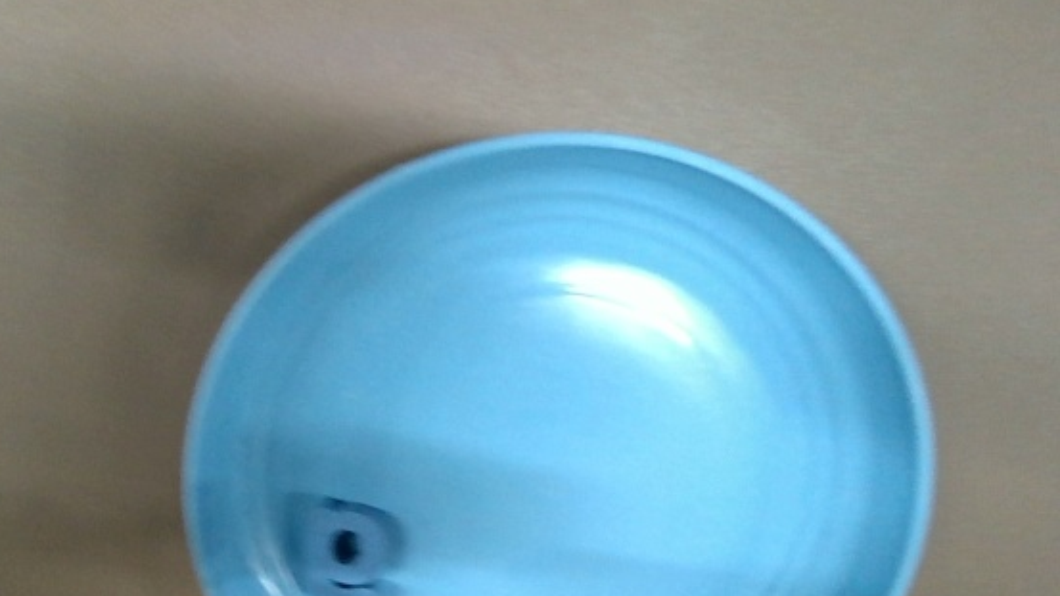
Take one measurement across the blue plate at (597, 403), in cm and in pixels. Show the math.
Physical size ≈ 18.7 cm
Edge pixels: (205, 372), (929, 503)
Apparent size = √((929 − 205)² + (503 − 372)²) = 736 px
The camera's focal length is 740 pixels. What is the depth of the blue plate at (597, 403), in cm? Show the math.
Distance from the camera = focal length × physical size / apparent size = 740 × 18.7 / 736 = 18.8 cm
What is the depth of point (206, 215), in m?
0.200
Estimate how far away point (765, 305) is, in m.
0.194
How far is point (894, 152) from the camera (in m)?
0.190
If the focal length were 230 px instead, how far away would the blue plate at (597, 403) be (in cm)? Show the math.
Distance from the camera = focal length × physical size / apparent size = 230 × 18.7 / 736 = 5.8 cm
